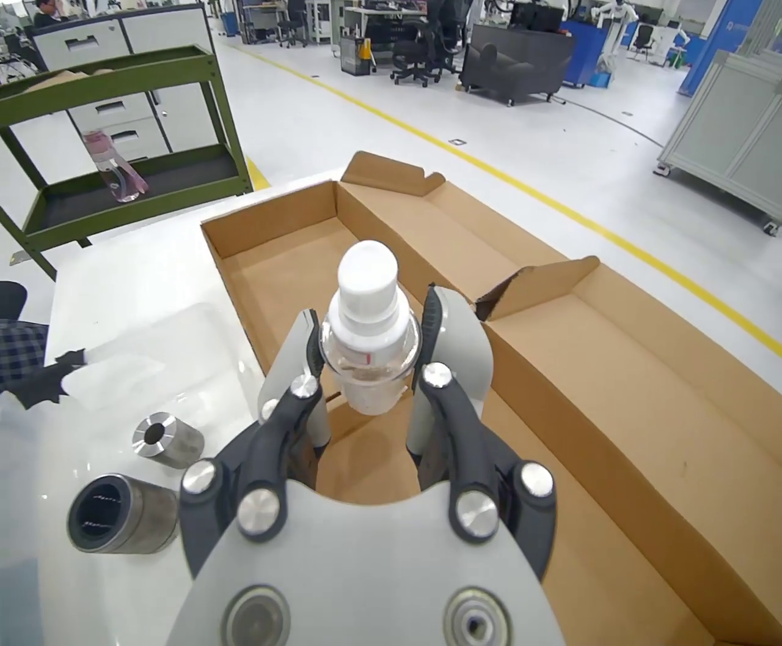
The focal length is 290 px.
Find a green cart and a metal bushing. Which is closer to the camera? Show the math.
Green cart: at (138, 79), depth ≈ 63.4 cm
Metal bushing: at (165, 438), depth ≈ 23.4 cm
Depths: 23.4 < 63.4
Closer: metal bushing
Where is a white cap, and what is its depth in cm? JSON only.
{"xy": [368, 276], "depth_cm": 8.0}
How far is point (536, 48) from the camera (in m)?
2.334
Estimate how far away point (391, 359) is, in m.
0.099
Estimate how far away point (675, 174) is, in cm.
187.4
